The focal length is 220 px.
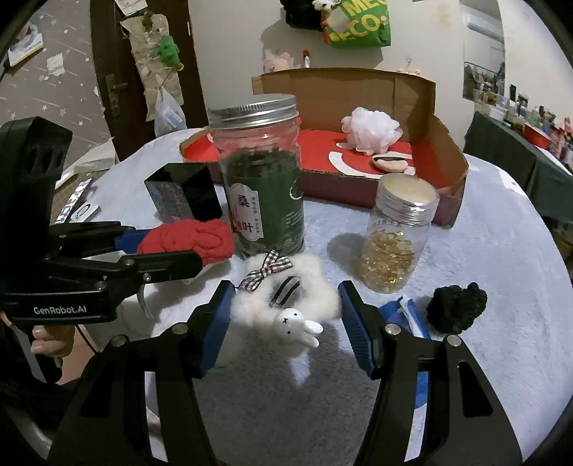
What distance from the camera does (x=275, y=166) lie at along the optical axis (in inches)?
4.99

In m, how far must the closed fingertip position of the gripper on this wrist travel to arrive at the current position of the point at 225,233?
0.060

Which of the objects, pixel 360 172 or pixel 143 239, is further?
pixel 360 172

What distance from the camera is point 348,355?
0.118 metres

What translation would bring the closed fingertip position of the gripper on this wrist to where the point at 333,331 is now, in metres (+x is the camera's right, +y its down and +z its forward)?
(0.032, 0.031, 0.003)

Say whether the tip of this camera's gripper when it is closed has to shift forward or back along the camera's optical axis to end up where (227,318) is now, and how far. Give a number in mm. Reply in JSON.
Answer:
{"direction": "back", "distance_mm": 30}

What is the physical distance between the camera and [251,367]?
11.8 cm

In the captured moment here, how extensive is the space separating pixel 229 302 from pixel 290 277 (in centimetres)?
3.4

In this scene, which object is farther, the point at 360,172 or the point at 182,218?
the point at 360,172

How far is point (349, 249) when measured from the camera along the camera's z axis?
18.5cm

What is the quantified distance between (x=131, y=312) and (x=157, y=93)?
4.458 feet

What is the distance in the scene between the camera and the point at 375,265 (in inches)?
5.57

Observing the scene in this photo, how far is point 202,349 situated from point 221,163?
107mm

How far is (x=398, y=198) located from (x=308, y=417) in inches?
5.27

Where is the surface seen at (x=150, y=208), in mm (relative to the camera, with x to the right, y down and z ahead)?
(-192, -29, 275)

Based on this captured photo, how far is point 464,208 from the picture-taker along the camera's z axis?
0.208 metres

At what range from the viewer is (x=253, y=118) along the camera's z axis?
0.106 meters

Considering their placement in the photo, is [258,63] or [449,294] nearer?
[449,294]

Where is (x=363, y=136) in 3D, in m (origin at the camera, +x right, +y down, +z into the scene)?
(0.122, -0.142, 0.305)

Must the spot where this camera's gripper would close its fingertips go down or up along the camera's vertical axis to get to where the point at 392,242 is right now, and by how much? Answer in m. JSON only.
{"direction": "up", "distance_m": 0.028}

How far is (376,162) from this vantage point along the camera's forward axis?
0.277m

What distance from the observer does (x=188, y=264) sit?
129 mm

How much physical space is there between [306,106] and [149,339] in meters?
0.467

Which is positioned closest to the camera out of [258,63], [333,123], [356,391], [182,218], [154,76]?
[356,391]

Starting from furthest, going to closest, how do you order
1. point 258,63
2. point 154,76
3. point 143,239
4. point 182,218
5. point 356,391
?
point 258,63 → point 154,76 → point 182,218 → point 143,239 → point 356,391

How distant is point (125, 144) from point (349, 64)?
1327 millimetres

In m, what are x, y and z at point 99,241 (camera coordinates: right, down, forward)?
(-0.145, 0.010, 0.129)
